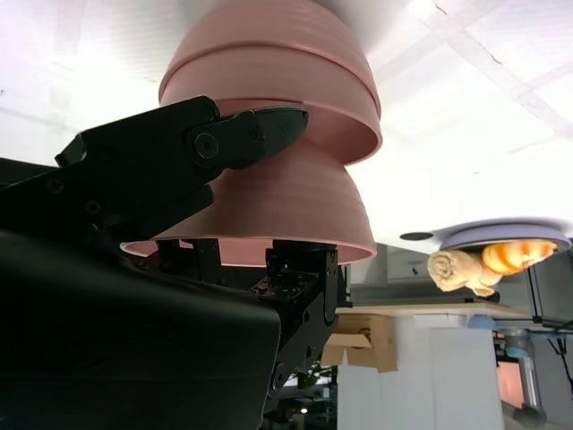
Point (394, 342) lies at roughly 2.1 m from the camera.
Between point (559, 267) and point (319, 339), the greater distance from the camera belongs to point (559, 267).
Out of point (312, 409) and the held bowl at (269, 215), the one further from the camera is point (312, 409).
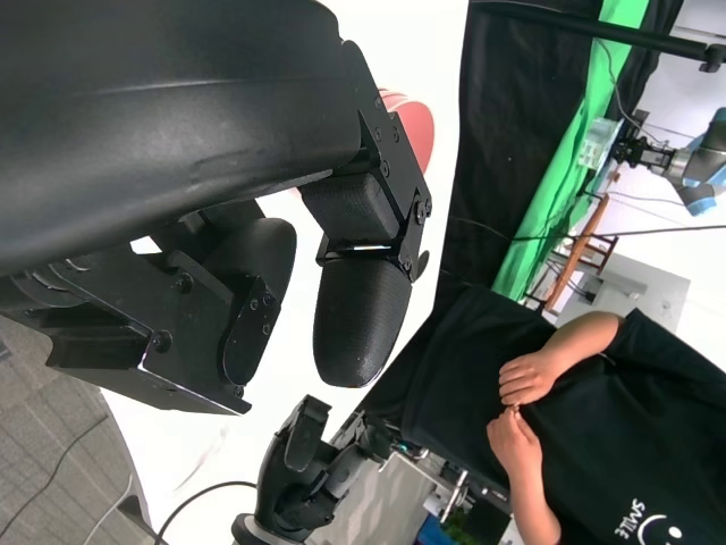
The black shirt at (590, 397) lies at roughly 0.8 m from the camera.
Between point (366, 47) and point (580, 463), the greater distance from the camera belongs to point (580, 463).
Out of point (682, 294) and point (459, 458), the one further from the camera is point (682, 294).
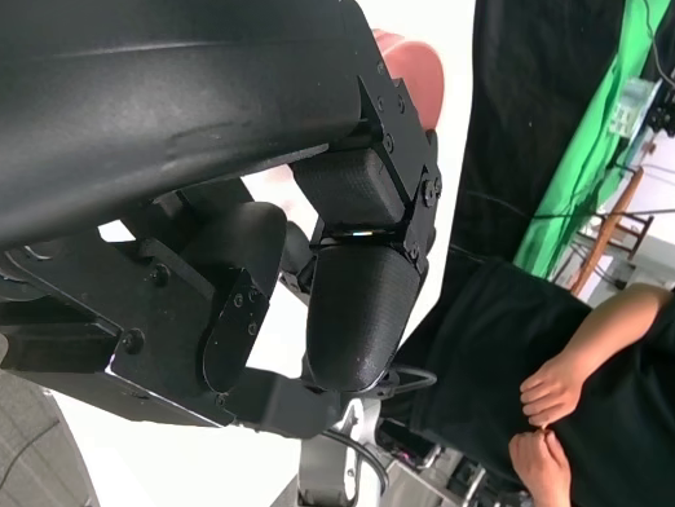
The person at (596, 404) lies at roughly 0.8 m from the camera.
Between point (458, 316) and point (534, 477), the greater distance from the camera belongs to point (458, 316).
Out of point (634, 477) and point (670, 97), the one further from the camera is point (670, 97).
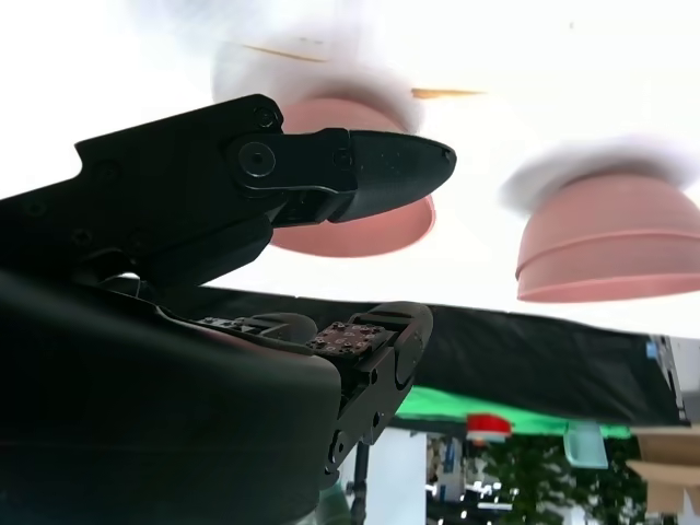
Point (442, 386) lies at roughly 0.9 m from the camera.
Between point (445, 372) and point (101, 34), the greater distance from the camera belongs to point (445, 372).
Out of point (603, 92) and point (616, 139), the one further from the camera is point (616, 139).
